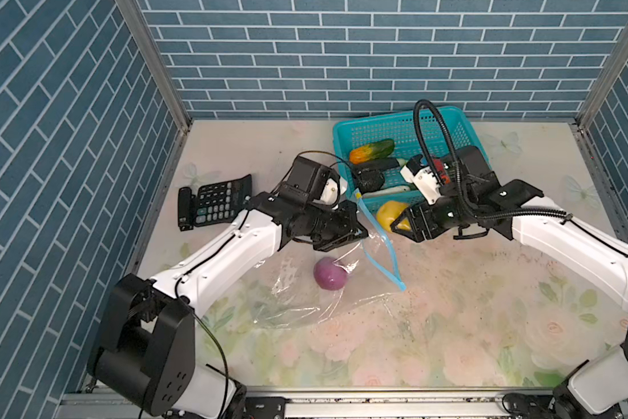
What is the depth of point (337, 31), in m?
1.041
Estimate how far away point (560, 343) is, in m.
0.840
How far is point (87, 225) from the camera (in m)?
0.840
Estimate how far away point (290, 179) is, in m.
0.682
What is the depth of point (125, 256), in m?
0.996
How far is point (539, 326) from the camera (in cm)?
86.3
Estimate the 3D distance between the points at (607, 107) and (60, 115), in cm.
129.7
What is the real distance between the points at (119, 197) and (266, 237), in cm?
57.6
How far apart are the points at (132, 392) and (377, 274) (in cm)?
46.6
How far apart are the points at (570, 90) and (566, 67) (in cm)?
9.1
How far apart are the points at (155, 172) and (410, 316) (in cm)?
75.8
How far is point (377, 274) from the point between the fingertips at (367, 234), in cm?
7.9
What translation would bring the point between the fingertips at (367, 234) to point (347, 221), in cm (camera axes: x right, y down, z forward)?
-3.6, -3.9, -9.2
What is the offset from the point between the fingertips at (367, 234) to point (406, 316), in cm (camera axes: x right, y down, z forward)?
8.0, 17.8, 3.9
